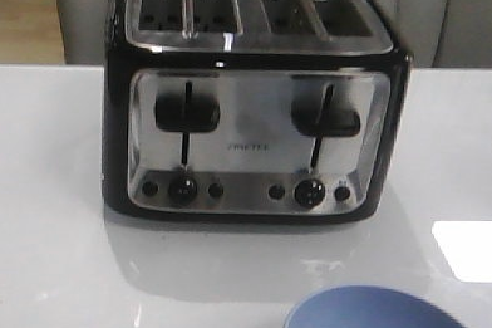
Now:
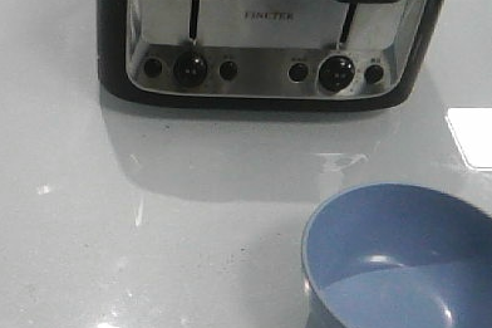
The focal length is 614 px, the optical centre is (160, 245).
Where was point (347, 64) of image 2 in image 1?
[317, 186]
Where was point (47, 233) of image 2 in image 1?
out of view
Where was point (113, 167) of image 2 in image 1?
[115, 274]
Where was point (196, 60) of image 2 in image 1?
[187, 183]
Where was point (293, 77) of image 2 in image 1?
[272, 196]
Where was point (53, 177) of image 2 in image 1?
[61, 283]
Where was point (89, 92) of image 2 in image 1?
[94, 209]
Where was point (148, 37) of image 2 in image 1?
[146, 163]
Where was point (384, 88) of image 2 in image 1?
[352, 205]
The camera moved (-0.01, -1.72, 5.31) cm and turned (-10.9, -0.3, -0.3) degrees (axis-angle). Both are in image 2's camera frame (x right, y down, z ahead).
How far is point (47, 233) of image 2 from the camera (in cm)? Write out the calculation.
In image 1: out of view, so can't triangulate
Depth ≈ 44.3 cm
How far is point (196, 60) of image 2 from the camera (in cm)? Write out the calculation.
In image 1: (187, 183)
Lens distortion: small
With the camera's turn undone = (187, 183) rotated by (10.9, 0.3, 0.3) degrees = (192, 61)
Shift in x = 192 - 196 = -4 px, too small to triangulate
Depth ≈ 48.4 cm
